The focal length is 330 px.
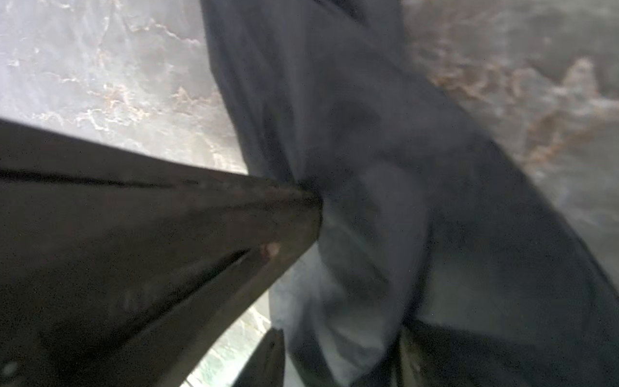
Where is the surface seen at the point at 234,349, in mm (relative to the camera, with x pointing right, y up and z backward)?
(-36, -72, -176)

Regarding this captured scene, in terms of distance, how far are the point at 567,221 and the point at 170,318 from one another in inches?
3.37

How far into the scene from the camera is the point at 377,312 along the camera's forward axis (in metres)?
0.085

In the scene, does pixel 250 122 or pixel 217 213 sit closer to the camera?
pixel 217 213

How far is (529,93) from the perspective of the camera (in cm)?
5.7

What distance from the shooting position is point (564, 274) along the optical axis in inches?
2.48

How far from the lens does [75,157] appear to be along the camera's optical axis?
6.1 centimetres

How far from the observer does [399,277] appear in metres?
0.079

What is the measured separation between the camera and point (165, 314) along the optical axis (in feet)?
0.262

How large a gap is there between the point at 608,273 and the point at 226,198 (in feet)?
0.249

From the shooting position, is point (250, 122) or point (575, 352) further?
point (250, 122)

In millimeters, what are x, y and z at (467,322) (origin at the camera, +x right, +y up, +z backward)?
(38, -28, -77)

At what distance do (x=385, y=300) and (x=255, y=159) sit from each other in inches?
2.18

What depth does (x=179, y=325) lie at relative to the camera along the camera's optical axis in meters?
0.078

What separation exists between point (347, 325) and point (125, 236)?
0.203 ft

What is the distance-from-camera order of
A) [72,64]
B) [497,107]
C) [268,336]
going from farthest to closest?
1. [72,64]
2. [268,336]
3. [497,107]

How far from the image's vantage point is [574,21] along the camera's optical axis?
0.160 ft

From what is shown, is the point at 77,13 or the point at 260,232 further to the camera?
the point at 77,13

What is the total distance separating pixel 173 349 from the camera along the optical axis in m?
0.076

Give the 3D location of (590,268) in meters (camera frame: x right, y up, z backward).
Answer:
(0.055, -0.014, -0.060)

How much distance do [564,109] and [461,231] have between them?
0.030 m

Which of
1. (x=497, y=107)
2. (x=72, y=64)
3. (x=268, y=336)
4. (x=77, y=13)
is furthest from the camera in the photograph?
(x=72, y=64)
